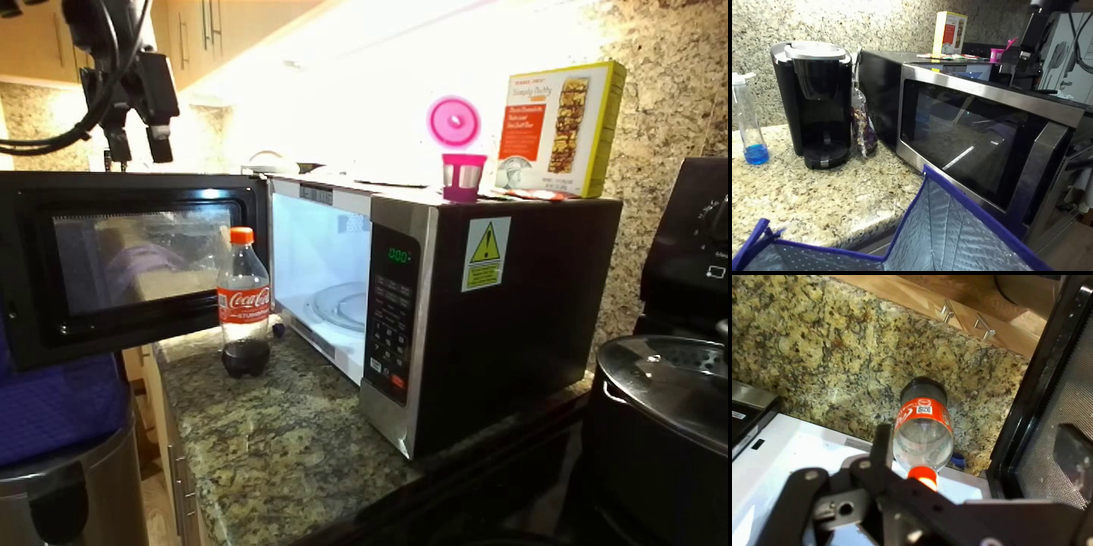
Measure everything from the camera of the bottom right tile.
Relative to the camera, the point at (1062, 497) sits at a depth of 32cm.
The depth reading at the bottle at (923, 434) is 34cm.
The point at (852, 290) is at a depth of 42cm.
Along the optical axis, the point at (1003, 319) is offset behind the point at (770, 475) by 81cm.
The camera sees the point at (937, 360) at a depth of 46cm.
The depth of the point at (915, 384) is 44cm.
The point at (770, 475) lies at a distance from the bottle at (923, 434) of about 22cm.
